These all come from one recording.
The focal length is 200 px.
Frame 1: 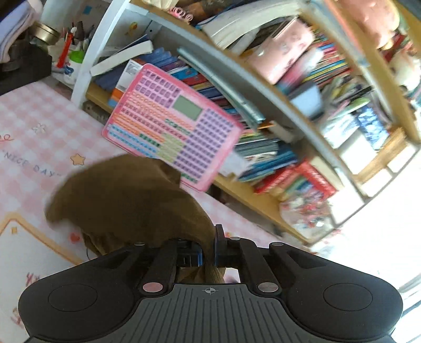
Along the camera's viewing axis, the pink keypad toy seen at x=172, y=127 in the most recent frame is 46.6 cm out.
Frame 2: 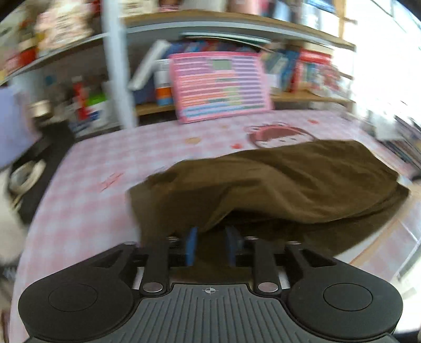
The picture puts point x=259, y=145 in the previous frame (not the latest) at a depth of 55.6 cm.
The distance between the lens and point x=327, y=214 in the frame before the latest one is 61.6 cm.
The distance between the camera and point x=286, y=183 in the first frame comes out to 67.9 cm.
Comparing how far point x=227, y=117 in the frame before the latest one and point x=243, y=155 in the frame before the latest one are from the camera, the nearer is point x=227, y=117 in the frame before the latest one.
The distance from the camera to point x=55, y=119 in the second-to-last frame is 35.8 cm.
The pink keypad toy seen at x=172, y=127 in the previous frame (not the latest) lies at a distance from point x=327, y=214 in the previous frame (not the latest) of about 59.0 cm.
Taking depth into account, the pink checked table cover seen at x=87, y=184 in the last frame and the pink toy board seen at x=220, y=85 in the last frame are 44.8 cm apart.
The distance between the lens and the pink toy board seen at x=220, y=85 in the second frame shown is 53.9 cm.
